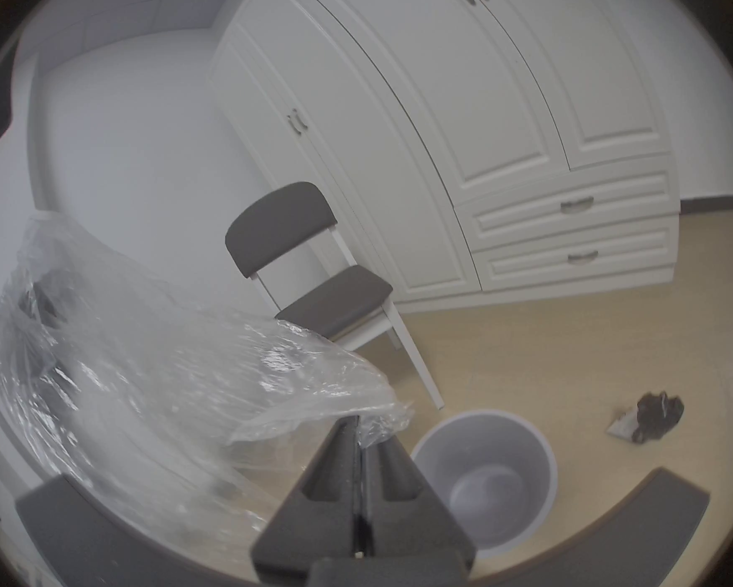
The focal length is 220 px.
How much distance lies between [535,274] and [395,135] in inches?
27.41

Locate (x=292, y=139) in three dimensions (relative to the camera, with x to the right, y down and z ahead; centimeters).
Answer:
(-32.3, -69.4, 82.4)

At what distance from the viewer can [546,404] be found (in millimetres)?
426

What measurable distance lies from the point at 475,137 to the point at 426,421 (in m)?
0.87

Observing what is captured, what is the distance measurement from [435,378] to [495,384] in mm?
207

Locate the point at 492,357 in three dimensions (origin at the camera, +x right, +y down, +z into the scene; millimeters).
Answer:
(426, 210, 655)

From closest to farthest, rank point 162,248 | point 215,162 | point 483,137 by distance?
point 483,137 < point 162,248 < point 215,162

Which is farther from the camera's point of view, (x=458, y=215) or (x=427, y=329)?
(x=427, y=329)

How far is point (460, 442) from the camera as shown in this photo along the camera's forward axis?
33.9 centimetres

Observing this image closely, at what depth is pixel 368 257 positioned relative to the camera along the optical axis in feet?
3.44

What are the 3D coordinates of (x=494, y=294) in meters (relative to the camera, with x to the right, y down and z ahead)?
(0.537, 0.001, 0.837)

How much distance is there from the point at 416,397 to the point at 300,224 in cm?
70.6

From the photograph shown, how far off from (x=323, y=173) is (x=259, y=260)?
1.582 ft

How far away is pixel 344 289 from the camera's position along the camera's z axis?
1.850 feet

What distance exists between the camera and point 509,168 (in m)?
0.54

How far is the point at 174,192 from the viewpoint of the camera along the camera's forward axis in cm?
82.1

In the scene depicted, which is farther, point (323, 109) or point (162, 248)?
point (162, 248)

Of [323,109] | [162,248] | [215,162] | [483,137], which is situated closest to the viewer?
[483,137]

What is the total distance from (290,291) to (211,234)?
0.56 metres

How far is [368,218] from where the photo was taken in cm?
91.5

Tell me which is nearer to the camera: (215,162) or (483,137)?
(483,137)

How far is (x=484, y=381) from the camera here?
59.6 centimetres

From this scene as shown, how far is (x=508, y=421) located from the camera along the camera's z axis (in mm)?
277
